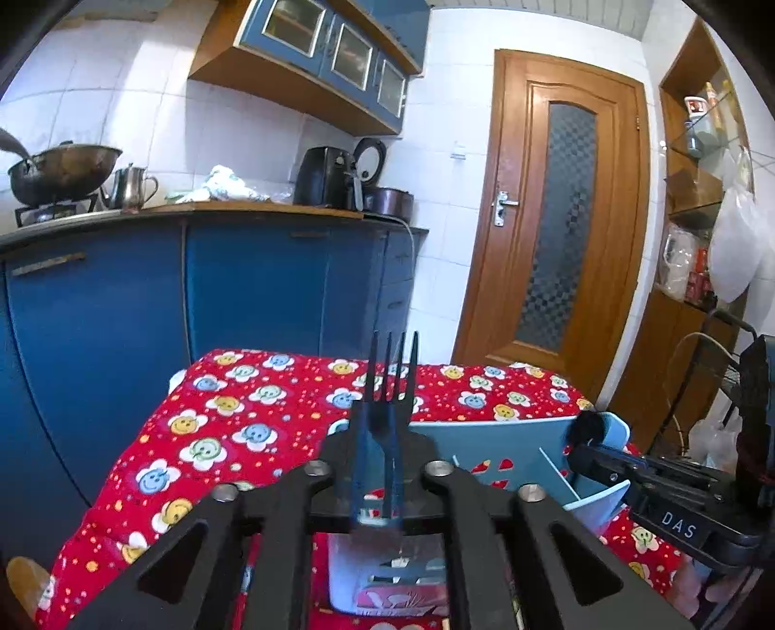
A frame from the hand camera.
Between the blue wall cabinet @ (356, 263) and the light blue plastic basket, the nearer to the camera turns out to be the light blue plastic basket.
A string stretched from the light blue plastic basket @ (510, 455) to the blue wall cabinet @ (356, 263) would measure 38 inches.
